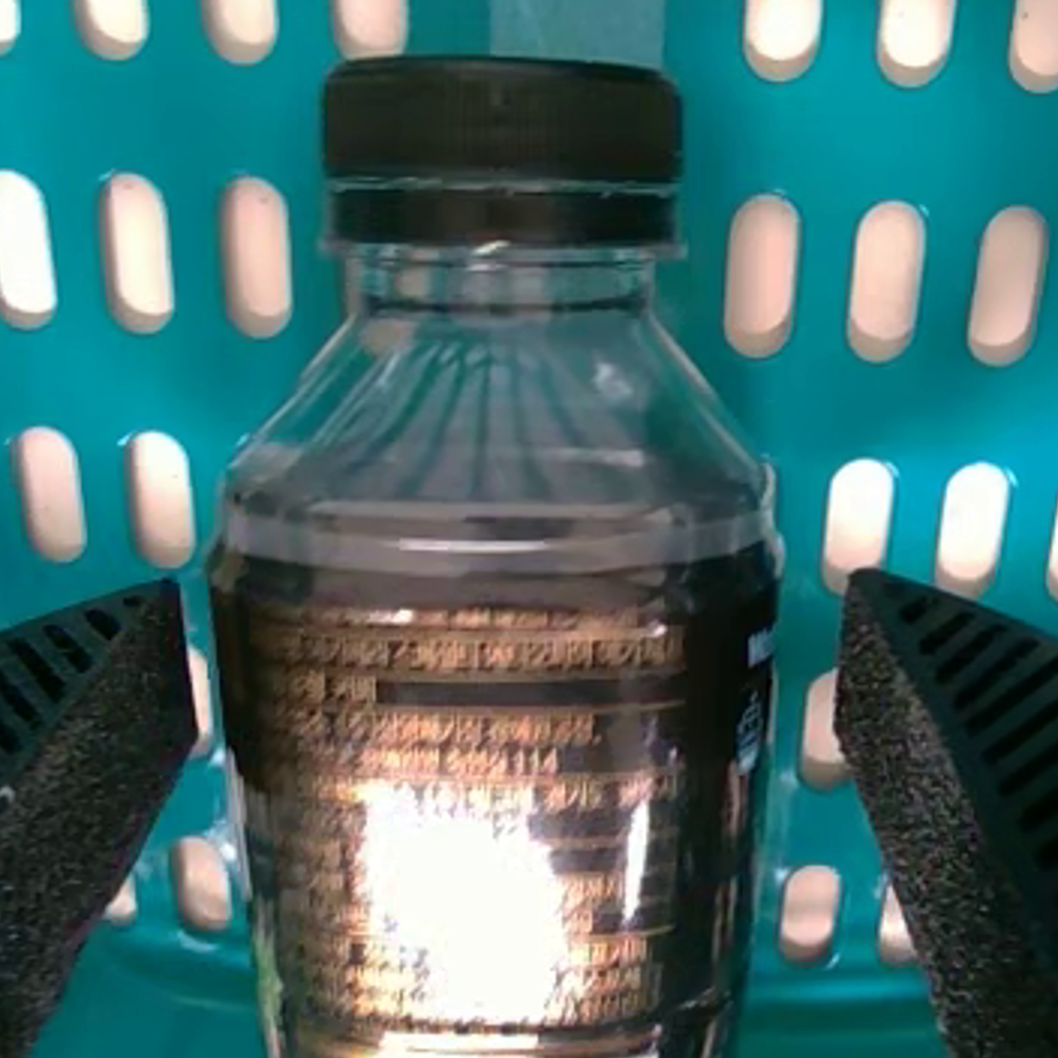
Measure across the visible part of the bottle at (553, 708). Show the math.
Actual size ≈ 6.1 cm
Endpoints: (223, 700), (767, 714)
Size in the image = √((767 − 223)² + (714 − 700)²) = 544 px
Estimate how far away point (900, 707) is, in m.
0.115
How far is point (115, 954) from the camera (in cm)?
22.1
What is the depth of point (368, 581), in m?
0.117
